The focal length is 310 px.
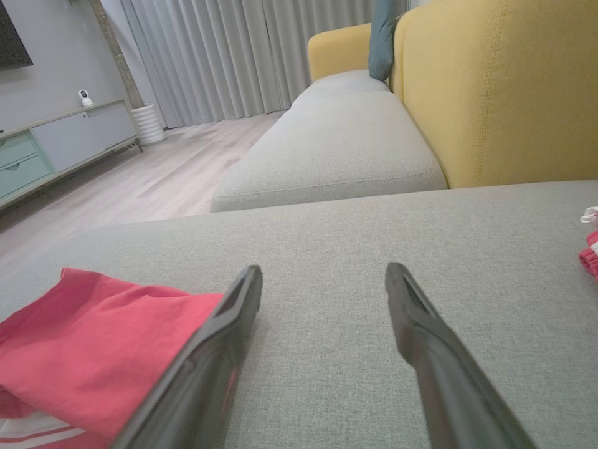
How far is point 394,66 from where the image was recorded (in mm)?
1667

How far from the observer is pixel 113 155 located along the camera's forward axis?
327.4 cm

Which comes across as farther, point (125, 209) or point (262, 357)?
point (125, 209)

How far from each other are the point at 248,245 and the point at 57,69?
329.3 centimetres

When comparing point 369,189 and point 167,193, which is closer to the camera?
point 369,189

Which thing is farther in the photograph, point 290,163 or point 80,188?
point 80,188

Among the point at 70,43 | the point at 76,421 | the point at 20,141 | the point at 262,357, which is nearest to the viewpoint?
the point at 76,421

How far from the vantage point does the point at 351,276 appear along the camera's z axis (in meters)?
0.311

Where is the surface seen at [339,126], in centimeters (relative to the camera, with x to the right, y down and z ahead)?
(12.7, -30.0, 96.6)

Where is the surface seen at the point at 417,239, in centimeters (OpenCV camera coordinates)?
(13.6, 1.7, 34.4)

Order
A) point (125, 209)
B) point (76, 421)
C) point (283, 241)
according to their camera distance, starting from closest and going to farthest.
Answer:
point (76, 421)
point (283, 241)
point (125, 209)

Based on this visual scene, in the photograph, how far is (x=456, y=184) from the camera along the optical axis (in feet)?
2.068

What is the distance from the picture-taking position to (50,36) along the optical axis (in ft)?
8.781

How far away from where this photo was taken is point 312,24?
132.38 inches

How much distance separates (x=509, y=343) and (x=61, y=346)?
0.353 meters

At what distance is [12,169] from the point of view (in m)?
1.985

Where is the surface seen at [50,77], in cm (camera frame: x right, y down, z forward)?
(-202.9, -119.7, 264.7)

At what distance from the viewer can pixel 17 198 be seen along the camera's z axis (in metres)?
1.988

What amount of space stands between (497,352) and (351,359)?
0.359ft

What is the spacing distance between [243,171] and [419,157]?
42.6cm

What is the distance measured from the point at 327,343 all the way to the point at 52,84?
11.135ft

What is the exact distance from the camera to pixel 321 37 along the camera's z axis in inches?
104.50

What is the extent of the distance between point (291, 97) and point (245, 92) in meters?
0.553
